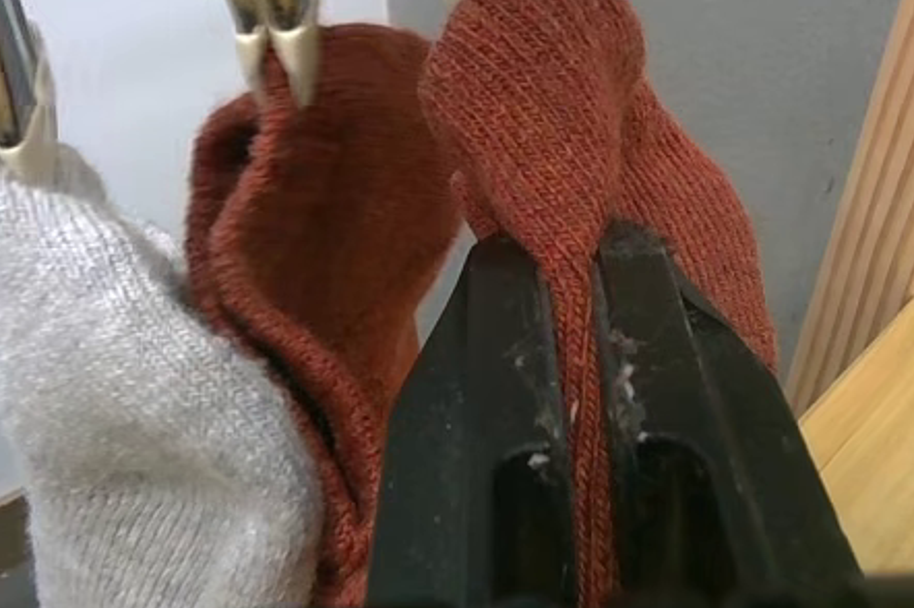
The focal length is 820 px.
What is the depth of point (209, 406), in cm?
9.2
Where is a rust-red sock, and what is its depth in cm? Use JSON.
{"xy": [563, 143], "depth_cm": 8.6}
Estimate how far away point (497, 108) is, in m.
0.09
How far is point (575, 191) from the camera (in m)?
0.09
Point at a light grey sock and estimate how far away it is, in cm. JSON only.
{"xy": [172, 489], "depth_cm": 9.6}
